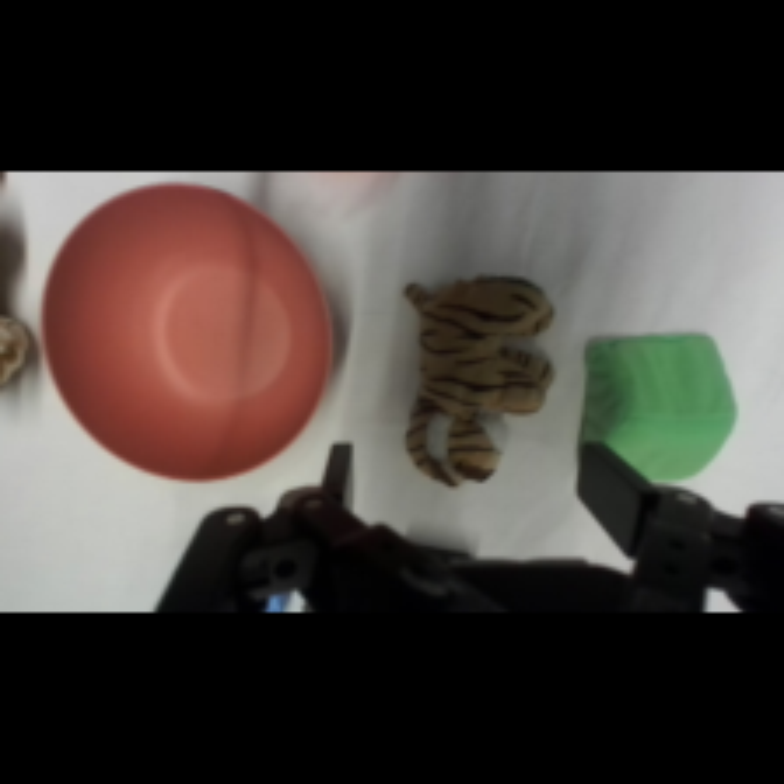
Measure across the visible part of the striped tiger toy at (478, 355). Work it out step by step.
True size ≈ 12.7 cm
Opposite edges: (477, 278), (481, 481)
Apparent size = √((481 - 477)² + (481 - 278)²) = 203 px
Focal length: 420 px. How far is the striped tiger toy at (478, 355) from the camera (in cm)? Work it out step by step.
Distance from the camera = focal length · true size / apparent size = 420 · 12.7 / 203 = 26.3 cm
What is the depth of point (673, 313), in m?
0.291
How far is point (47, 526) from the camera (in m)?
0.349
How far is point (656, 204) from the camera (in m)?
0.279
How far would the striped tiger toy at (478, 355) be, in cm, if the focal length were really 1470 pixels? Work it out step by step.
Distance from the camera = focal length · true size / apparent size = 1470 · 12.7 / 203 = 92.0 cm
